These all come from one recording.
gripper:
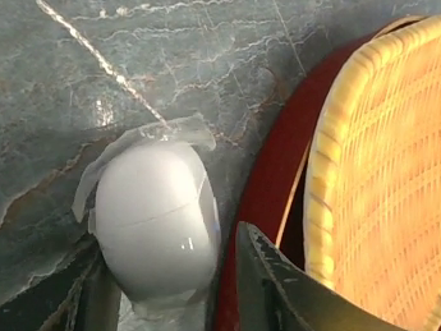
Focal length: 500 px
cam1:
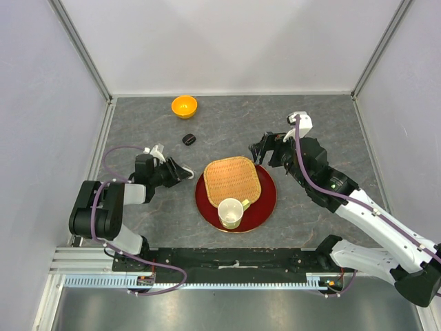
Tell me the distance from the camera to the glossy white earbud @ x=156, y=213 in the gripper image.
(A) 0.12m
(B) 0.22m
(A)
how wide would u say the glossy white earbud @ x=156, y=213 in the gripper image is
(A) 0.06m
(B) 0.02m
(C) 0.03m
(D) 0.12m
(C)
